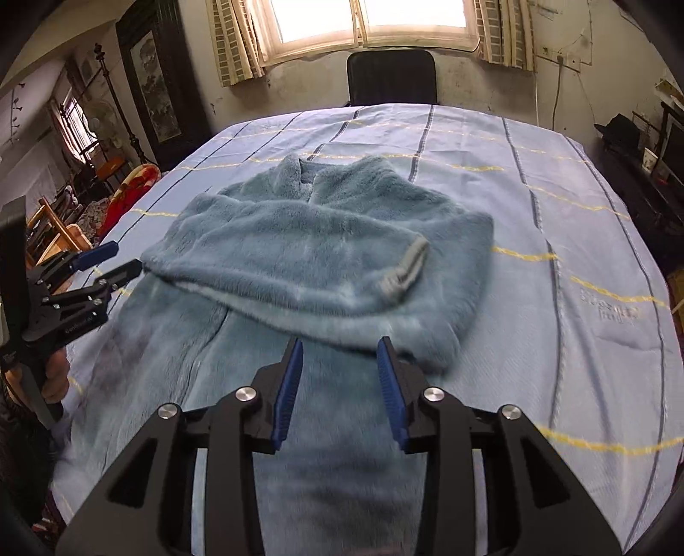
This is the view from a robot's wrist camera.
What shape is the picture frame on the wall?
Rectangular
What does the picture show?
A partly folded, fuzzy blue-grey garment lies on a table covered with a striped cloth, with black gripper jaws in front and another gripper at the left.
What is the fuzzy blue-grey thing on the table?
A fleecy garment, partly folded
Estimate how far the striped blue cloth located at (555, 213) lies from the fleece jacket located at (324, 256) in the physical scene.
roughly 279 millimeters
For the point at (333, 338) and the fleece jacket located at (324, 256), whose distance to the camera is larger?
It's the fleece jacket located at (324, 256).
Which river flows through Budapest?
The Danube flows through Budapest.
